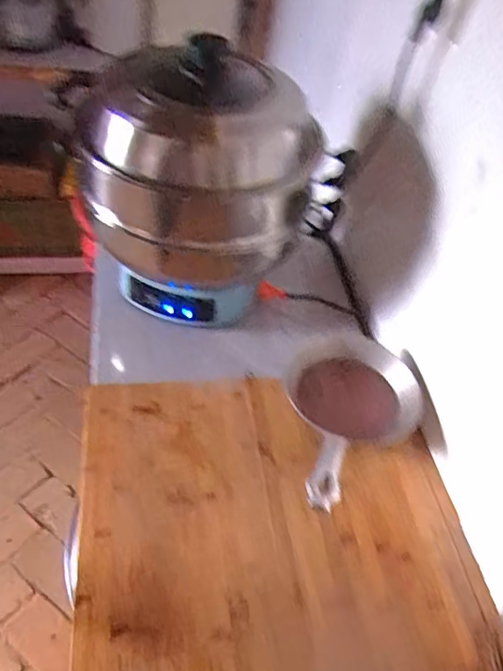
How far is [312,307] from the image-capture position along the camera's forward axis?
3.243ft

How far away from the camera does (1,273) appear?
84.06 inches

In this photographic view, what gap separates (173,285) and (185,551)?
0.40 m

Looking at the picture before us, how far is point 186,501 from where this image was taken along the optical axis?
695mm

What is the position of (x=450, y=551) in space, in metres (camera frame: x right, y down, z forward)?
(0.257, 0.279, 0.693)

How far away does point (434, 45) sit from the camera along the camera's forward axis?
732 millimetres

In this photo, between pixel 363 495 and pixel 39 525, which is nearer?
pixel 363 495

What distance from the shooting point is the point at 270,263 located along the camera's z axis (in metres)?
0.85

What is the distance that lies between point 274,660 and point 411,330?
538 mm

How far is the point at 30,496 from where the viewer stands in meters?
1.49

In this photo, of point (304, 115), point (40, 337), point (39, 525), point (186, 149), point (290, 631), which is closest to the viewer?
point (290, 631)

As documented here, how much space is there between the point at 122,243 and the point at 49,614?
38.86 inches

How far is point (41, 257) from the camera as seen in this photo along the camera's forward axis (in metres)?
2.07

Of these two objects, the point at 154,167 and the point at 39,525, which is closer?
the point at 154,167

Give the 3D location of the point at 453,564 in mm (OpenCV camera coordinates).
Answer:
(257, 291, 685)

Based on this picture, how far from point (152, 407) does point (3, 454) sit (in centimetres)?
100.1

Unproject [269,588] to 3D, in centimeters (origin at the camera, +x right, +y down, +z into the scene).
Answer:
(2.2, 30.0, 63.8)

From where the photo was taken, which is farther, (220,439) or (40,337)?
(40,337)

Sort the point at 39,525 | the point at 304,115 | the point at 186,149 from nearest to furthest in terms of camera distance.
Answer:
1. the point at 186,149
2. the point at 304,115
3. the point at 39,525

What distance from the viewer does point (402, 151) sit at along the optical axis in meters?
0.88

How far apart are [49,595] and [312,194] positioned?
115.2 centimetres

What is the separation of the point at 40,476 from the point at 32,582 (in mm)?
307

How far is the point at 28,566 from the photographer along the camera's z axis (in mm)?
1361
